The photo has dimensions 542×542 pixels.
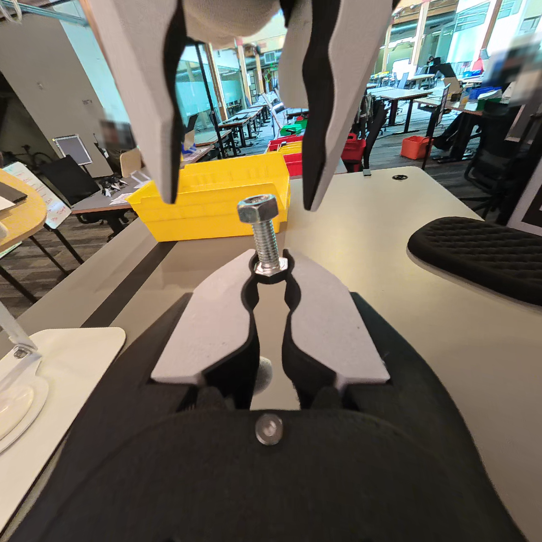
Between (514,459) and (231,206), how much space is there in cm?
42.9

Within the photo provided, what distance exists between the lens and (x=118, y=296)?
14.59 inches

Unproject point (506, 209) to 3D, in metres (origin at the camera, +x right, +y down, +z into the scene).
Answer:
(0.612, -0.159, 0.592)

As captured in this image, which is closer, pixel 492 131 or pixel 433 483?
pixel 433 483

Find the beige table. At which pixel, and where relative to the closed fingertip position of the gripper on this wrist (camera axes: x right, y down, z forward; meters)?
[366, 234], offset (0.169, -0.054, 0.259)

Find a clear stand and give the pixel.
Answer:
(35,395)

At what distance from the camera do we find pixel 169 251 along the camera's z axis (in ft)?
1.512

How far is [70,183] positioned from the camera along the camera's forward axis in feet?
8.098

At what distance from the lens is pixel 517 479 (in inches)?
6.00

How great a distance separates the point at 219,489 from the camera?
4.1 centimetres

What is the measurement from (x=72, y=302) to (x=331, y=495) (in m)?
0.479

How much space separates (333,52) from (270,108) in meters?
3.623

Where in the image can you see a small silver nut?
[268, 269]

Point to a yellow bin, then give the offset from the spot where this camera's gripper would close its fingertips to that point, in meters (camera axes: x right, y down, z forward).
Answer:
[211,202], offset (-0.107, -0.112, 0.264)

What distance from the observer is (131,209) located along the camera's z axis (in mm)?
2254

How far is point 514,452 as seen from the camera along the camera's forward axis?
0.534ft

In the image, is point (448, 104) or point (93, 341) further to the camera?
point (448, 104)

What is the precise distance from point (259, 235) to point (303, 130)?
150.95 inches

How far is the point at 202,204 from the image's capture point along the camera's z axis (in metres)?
0.411

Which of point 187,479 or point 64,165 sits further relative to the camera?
point 64,165

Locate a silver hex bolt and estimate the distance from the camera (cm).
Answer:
[265,234], 10.2 cm

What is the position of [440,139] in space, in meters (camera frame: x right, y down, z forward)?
(2.816, -2.189, 3.772)
